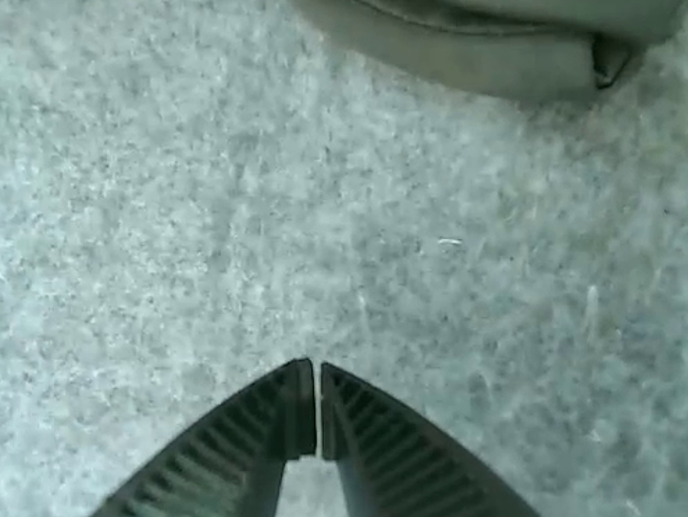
Question: How far are the surface at <459, 492> and the surface at <246, 464> from each other, in cm?
Answer: 3.3

Question: Where along the depth axis is the surface at <459, 492>, counting from the camera, in cm?
Answer: 9.3

Question: Work out how far the surface at <398, 498> is from the surface at <446, 499>. I need it in cm.
Answer: 0.7

Question: Quick one: depth of the surface at <263, 445>, in cm?
Answer: 10.5

Question: What's the spatial distance between the surface at <263, 445> and the surface at <366, 449>, in cm?
Answer: 1.7

Question: Distance from camera to the surface at <398, 498>: does it exceed 6.8 centimetres? (Y/N)
Answer: Y

Question: Quick one: depth of the surface at <446, 499>, in cm?
Answer: 9.2

Question: From this vantage point, how far off is the surface at <273, 414>, in cm?
Answer: 11.5

